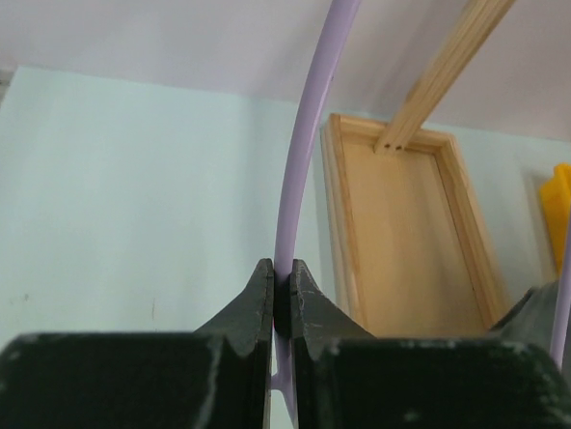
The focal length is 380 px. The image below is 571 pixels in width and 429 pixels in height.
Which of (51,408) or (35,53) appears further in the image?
(35,53)

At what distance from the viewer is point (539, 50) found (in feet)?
2.073

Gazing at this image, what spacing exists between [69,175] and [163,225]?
147 mm

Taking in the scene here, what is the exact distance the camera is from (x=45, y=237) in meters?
0.461

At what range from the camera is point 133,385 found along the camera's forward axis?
0.033 meters

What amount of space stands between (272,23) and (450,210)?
0.416 m

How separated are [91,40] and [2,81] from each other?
0.159 m

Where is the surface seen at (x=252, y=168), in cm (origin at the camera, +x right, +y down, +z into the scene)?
(-5.2, -7.2, 59.3)

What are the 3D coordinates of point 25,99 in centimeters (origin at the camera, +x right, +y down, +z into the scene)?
(-38.7, -17.1, 56.1)

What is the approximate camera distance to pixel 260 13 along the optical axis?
1.791 ft

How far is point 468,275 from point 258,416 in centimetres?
59.1

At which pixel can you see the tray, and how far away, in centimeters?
(410, 231), 59.9 centimeters

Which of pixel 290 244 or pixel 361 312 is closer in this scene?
pixel 290 244

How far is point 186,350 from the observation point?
0.035 m

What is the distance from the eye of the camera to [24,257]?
443 millimetres

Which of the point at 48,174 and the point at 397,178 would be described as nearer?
the point at 48,174

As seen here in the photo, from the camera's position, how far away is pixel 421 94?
562 millimetres

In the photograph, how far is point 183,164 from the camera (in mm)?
566
